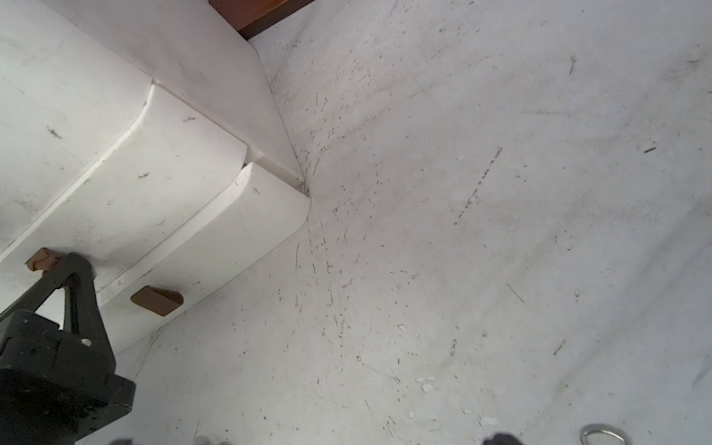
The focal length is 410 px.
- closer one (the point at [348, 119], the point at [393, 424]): point at [393, 424]
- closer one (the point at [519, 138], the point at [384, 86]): point at [519, 138]
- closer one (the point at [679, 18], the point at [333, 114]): point at [679, 18]
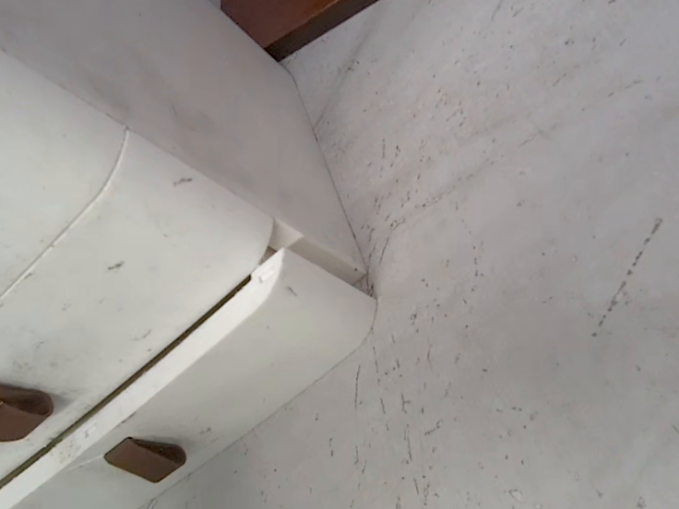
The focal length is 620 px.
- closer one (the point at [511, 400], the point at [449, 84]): point at [511, 400]
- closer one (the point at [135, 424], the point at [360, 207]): point at [135, 424]
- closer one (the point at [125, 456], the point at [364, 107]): point at [125, 456]
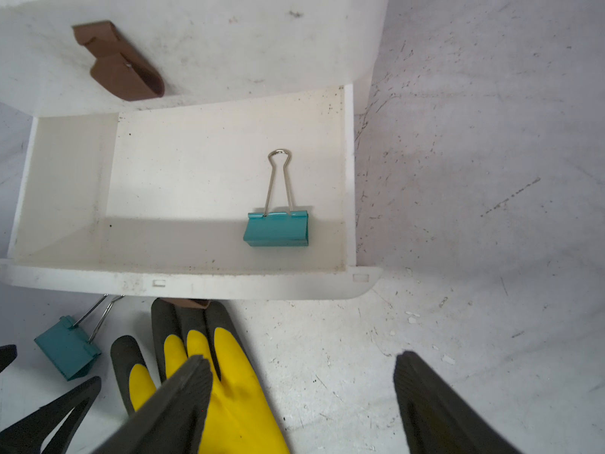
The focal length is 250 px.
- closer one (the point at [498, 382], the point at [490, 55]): point at [498, 382]
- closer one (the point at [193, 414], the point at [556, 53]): point at [193, 414]
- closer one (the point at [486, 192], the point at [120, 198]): point at [486, 192]
